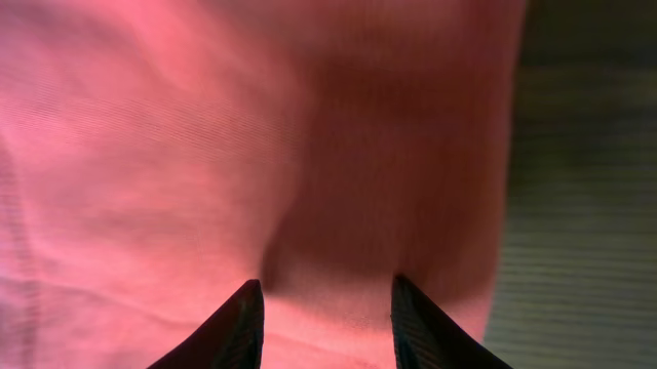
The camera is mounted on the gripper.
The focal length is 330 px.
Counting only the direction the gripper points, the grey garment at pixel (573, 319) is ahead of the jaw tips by 18 mm.
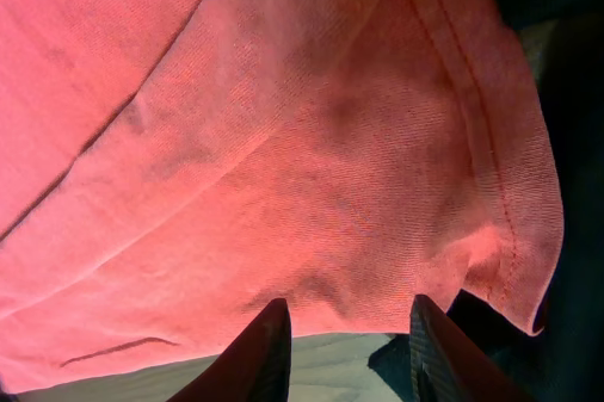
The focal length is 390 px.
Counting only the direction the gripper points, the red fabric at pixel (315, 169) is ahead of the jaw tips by 48 mm.
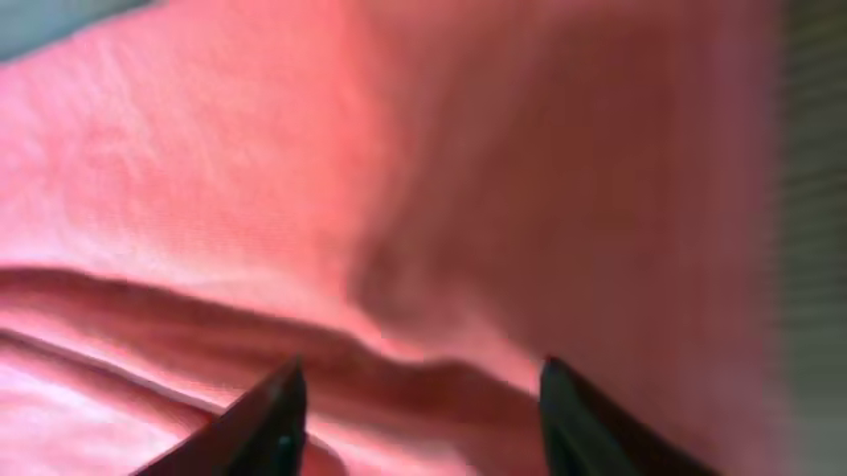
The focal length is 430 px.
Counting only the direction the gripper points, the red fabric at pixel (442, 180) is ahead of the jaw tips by 31 mm.
